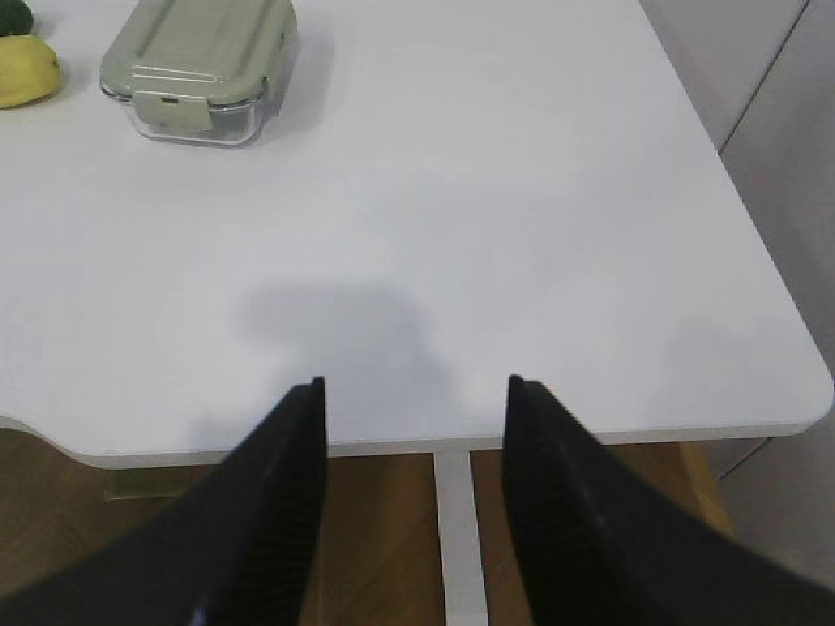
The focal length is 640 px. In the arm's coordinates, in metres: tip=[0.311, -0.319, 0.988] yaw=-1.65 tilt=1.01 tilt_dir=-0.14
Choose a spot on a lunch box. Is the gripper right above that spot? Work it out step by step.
Lunch box: pixel (200, 67)
Spot straight below the gripper: (369, 585)
Gap right in the picture ≈ -0.112 m
Gap up in the picture ≈ 0.286 m
Picture right, in the arm's axes = (cos(yaw), sin(yaw)) = (cos(-1.65), sin(-1.65)) = (-0.079, -0.997)
Picture up, in the arm's axes = (-sin(yaw), cos(yaw)) = (0.997, -0.079)
Move = gap right · picture right + gap up · picture up = -0.112 · (-0.079, -0.997) + 0.286 · (0.997, -0.079) = (0.294, 0.089) m
New position = tip + move = (0.311, -0.319) + (0.294, 0.089) = (0.605, -0.230) m
Length of the move = √(0.294² + 0.089²) = 0.307 m
Lined up (within 0.02 m)? 0.307 ≥ 0.02, so no
